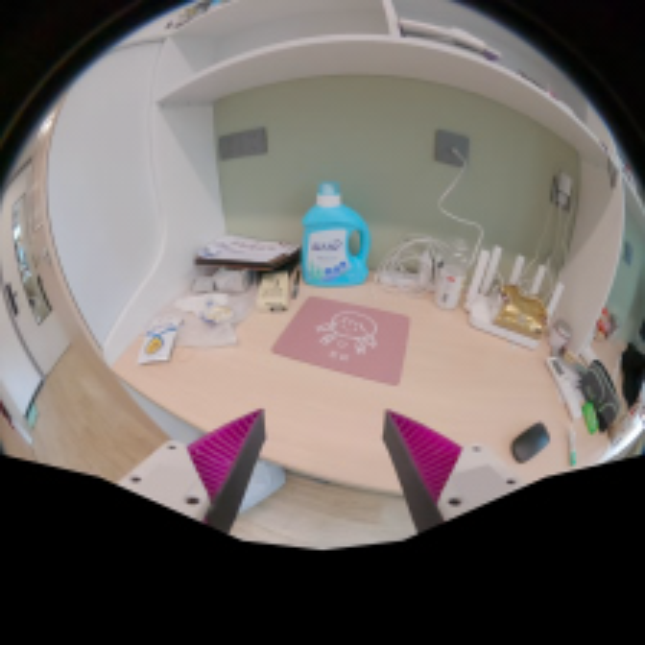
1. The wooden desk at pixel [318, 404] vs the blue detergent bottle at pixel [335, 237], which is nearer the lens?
The wooden desk.
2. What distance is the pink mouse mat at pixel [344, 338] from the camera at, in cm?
53.5 centimeters, roughly.
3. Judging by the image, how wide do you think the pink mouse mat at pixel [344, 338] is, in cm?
Approximately 26.4 centimeters.
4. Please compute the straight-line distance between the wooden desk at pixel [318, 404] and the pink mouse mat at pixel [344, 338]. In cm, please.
17.0 centimeters or so.
